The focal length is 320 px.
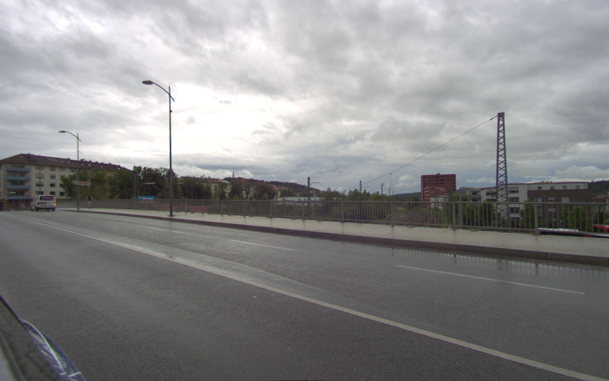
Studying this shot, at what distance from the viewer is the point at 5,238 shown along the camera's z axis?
1118cm

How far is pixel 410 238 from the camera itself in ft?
32.5

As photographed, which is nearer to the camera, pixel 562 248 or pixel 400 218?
pixel 562 248

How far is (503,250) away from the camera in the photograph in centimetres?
799

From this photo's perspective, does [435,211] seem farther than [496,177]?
No

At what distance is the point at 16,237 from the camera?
38.0 feet

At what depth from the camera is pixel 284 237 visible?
1202 cm

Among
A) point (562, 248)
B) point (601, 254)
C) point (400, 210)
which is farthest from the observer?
point (400, 210)

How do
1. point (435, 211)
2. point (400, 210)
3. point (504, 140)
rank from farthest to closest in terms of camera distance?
1. point (504, 140)
2. point (400, 210)
3. point (435, 211)

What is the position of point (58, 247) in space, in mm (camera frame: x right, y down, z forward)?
(-6998, 1640, 9185)

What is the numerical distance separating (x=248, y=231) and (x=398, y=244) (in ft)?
23.9

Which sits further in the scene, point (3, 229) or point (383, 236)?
point (3, 229)

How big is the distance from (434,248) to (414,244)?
57 cm

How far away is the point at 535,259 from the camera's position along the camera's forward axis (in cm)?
749

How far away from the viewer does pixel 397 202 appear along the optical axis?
1302 cm

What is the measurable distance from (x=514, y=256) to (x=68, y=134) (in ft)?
140

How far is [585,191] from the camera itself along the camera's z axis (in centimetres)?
7750

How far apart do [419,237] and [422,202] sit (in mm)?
2576

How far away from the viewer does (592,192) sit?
7676cm

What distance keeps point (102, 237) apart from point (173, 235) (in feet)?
7.73

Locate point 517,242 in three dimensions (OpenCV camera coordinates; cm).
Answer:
(602, 143, 876)

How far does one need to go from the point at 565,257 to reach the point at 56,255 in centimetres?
1210

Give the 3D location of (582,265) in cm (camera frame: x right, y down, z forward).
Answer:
(615, 162, 688)
